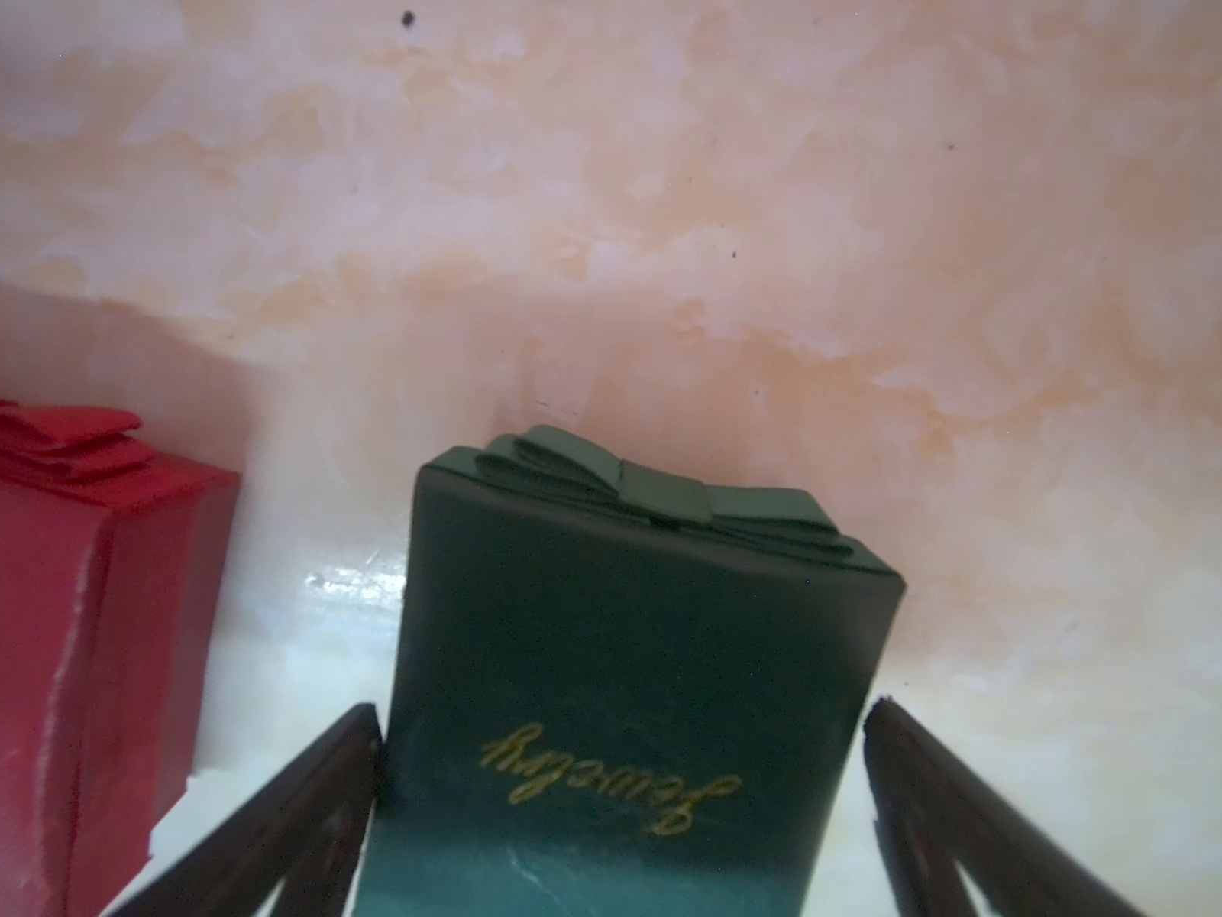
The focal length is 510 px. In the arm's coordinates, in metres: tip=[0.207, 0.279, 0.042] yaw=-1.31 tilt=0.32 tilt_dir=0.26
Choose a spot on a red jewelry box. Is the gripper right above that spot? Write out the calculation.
Red jewelry box: at (53, 533)
Going straight down, the gripper lands at: (620, 648)
Offset right in the image ≈ -0.091 m
Offset up in the image ≈ 0.038 m
Image right, in the arm's axes = (cos(yaw), sin(yaw)) = (cos(-1.31), sin(-1.31)) = (0.258, -0.966)
Image up, in the arm's axes = (-sin(yaw), cos(yaw)) = (0.966, 0.258)
Move = offset right × image right + offset up × image up = -0.091 × (0.258, -0.966) + 0.038 × (0.966, 0.258) = (0.013, 0.098) m
New position = tip + move = (0.207, 0.279) + (0.013, 0.098) = (0.220, 0.377) m
Distance to move = √(0.013² + 0.098²) = 0.099 m
Lined up (within 0.02 m)? 0.099 ≥ 0.02, so no
